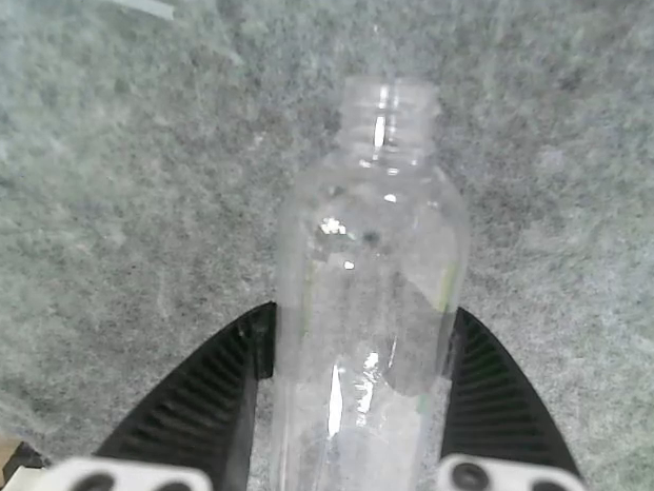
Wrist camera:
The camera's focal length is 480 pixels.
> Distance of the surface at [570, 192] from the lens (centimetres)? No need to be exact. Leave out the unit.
15
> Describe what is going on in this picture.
A clear bottle with no cap is between two black, ridged gripper fingers. Behind it is a mottled grey surface, and white parts of the gripper show along the bottom edge.
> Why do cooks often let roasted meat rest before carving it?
Resting helps the meat hold on to more of its juices when it is cut.
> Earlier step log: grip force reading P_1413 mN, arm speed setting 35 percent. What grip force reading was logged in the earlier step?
The logged grip force reading was P_1413 mN.
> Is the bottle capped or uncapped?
Uncapped
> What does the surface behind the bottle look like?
Mottled grey and fuzzy
